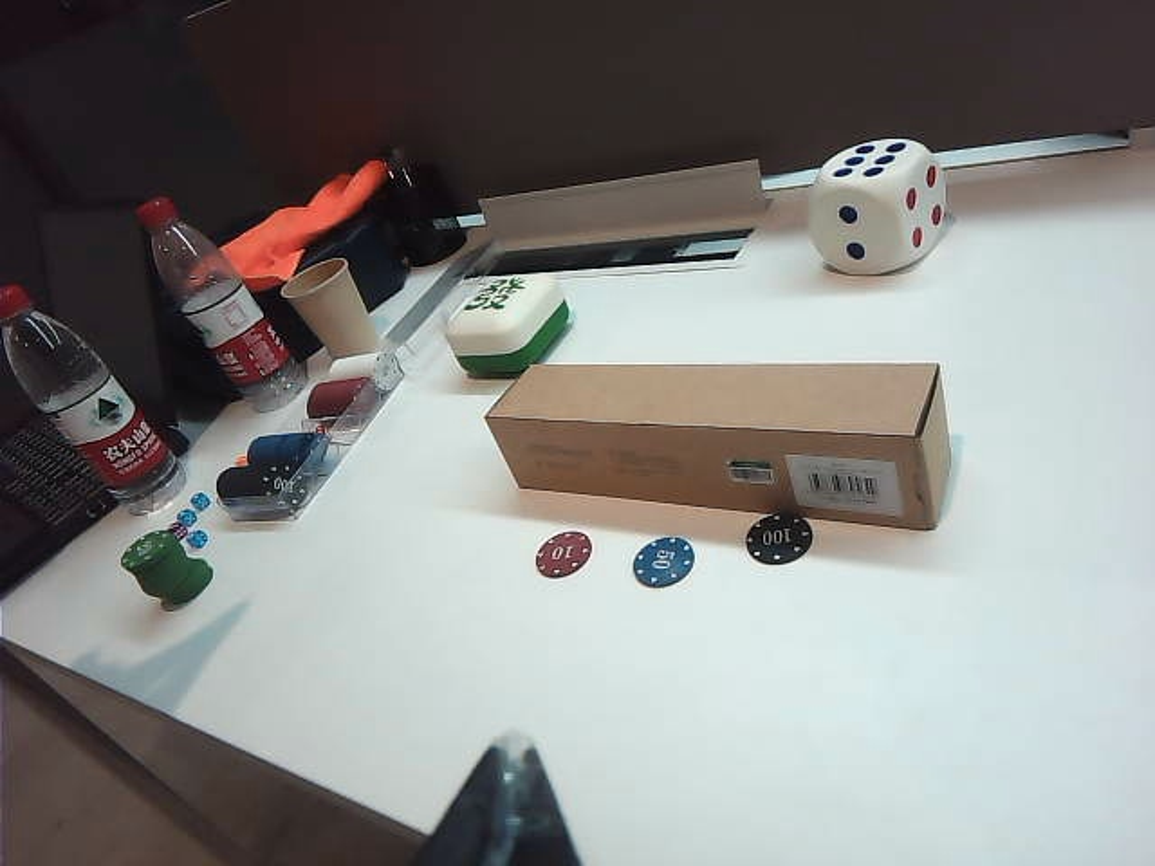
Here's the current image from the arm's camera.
**Question:** Would you be wrong to say the rectangular box near (820,441) is in neither the centre nor the right of the picture?
**Answer:** Yes

**Question:** Which direction of camera yaw, right or left, would take the rectangular box near (820,441) farther from the middle of the image?
**Answer:** Left

